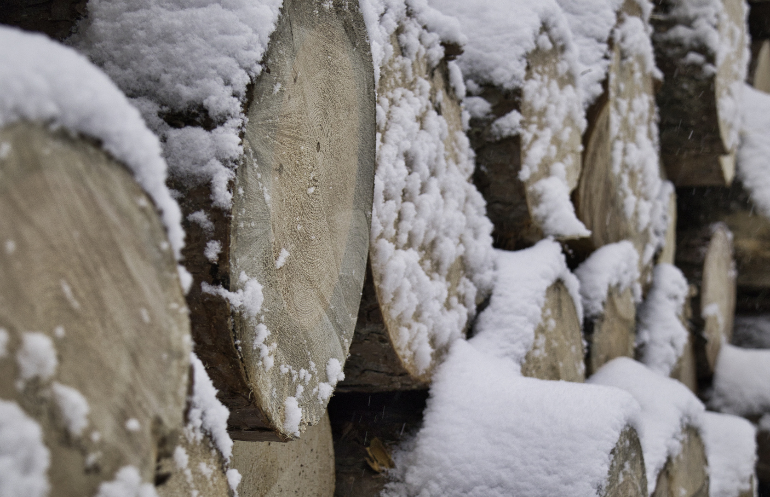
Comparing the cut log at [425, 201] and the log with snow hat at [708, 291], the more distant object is the log with snow hat.
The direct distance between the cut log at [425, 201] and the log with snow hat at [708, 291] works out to 0.9 m.
